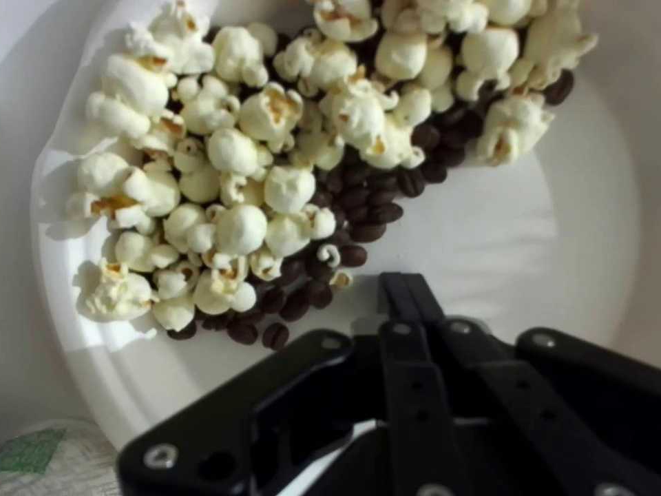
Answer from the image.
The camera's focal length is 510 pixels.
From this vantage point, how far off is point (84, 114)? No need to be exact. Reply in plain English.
About 0.14 meters from the camera.

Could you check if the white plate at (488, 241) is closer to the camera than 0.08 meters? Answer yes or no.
No

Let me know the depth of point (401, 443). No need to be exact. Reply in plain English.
About 0.08 meters.

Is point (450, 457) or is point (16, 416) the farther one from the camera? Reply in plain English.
Point (16, 416), it's more distant.

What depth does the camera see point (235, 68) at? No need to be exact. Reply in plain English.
0.14 meters.

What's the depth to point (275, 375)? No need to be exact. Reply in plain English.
I'd estimate 0.11 meters.

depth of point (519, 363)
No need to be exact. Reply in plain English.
Point (519, 363) sits about 0.11 meters away.

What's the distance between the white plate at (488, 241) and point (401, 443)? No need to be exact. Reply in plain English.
It comes to 0.10 meters.

